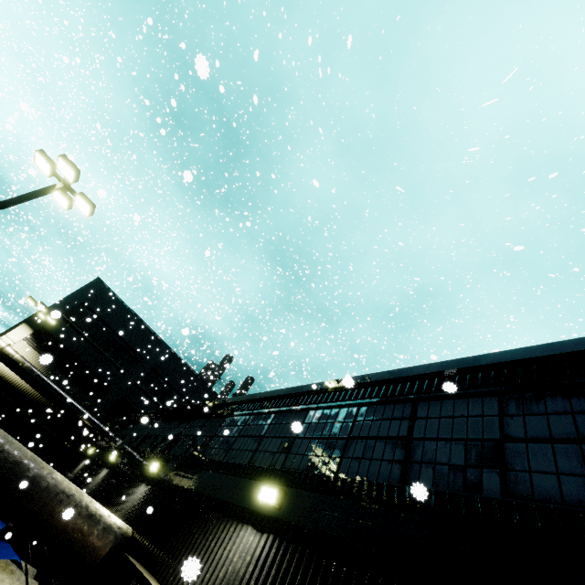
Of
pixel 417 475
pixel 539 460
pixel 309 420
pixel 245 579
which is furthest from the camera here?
pixel 309 420

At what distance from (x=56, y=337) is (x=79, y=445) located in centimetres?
831

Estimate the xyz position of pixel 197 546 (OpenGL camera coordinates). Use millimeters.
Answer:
(-1754, -4702, -5422)

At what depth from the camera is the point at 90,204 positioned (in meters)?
10.5

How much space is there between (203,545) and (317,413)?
3.13m

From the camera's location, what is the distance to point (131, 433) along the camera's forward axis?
15797mm

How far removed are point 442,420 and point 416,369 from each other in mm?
945

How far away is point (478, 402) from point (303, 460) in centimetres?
325

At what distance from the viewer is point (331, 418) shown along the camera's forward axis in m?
6.02

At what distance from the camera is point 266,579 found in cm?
402

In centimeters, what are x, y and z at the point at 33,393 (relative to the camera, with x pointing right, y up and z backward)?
(-1854, -722, -2092)

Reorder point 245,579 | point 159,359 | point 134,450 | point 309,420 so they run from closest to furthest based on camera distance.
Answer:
point 245,579
point 309,420
point 134,450
point 159,359

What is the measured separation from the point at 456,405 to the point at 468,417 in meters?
0.27

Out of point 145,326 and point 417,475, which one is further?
point 145,326

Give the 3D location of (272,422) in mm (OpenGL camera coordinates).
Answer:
(-493, -3270, -7344)

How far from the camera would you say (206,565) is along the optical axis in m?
4.93

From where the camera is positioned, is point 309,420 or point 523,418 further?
point 309,420

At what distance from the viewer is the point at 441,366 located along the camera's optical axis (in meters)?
4.77

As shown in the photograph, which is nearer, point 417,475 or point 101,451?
point 417,475

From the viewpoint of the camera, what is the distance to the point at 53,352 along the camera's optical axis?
2241 cm

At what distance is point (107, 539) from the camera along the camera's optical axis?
6.83 meters

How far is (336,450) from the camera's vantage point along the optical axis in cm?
523

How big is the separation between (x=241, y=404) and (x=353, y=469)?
509 cm
